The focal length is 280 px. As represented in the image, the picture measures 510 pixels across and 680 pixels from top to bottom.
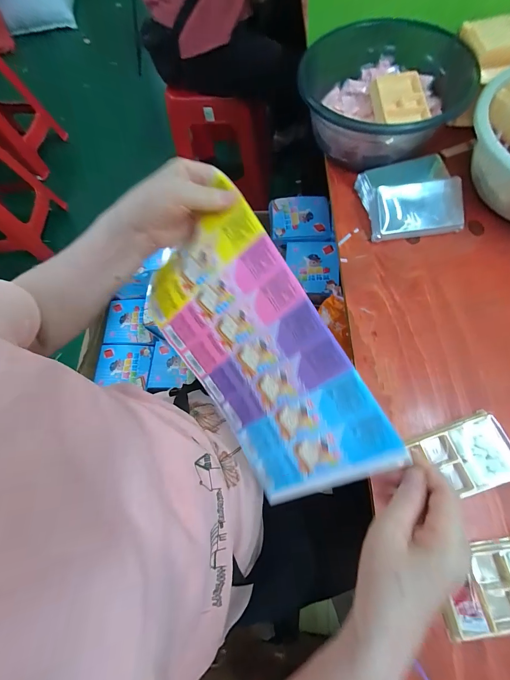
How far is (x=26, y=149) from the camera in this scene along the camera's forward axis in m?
1.440

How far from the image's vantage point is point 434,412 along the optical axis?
0.347 metres

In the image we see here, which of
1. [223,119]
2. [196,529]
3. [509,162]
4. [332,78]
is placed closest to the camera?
[196,529]

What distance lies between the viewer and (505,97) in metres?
0.399

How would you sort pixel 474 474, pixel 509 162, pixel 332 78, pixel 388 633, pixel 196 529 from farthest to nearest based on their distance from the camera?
pixel 332 78 → pixel 509 162 → pixel 474 474 → pixel 196 529 → pixel 388 633

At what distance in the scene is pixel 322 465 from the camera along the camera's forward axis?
289 millimetres

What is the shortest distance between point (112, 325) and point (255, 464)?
74.1cm

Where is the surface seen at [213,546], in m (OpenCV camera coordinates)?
(-0.044, 0.225, 0.301)

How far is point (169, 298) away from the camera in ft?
1.145

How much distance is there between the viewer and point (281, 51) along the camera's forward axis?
2.913ft

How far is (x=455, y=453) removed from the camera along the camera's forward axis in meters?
0.323

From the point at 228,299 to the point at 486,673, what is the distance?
454 millimetres

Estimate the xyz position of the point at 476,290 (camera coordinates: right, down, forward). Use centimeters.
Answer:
(31.0, -6.6, 38.5)

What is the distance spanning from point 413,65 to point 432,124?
19.9cm

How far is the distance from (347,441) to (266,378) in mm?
105

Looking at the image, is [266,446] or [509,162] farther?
[509,162]

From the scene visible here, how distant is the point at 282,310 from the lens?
28.4 centimetres

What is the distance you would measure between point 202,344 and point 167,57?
41.60 inches

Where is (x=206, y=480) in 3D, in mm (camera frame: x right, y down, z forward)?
(-53, 158, 312)

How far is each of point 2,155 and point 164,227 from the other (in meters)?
1.491

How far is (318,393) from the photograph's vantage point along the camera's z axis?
0.912ft

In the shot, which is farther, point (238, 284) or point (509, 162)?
point (509, 162)

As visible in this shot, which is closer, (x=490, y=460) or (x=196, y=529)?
(x=196, y=529)
